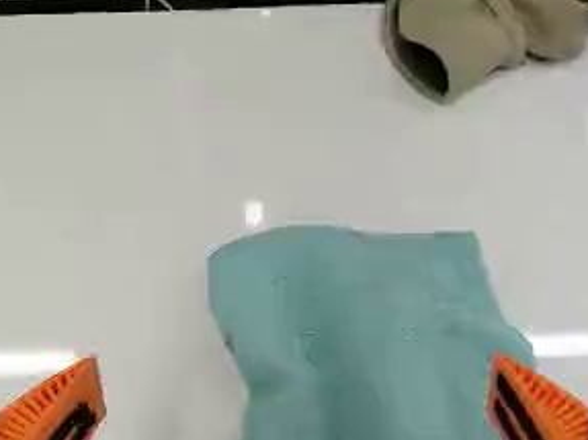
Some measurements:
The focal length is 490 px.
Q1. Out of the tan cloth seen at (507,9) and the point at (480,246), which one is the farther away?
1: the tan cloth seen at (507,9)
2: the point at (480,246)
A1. 1: the tan cloth seen at (507,9)

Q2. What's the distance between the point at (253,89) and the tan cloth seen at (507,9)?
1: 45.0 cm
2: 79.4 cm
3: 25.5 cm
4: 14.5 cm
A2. 3: 25.5 cm

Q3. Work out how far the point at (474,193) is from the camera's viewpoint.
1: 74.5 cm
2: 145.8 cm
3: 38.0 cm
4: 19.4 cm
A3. 3: 38.0 cm

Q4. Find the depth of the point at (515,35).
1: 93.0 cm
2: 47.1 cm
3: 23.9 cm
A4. 2: 47.1 cm

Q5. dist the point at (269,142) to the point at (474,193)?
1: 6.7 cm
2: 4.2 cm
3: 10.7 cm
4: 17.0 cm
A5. 4: 17.0 cm

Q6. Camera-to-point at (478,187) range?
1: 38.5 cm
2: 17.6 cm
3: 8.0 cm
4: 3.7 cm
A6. 1: 38.5 cm

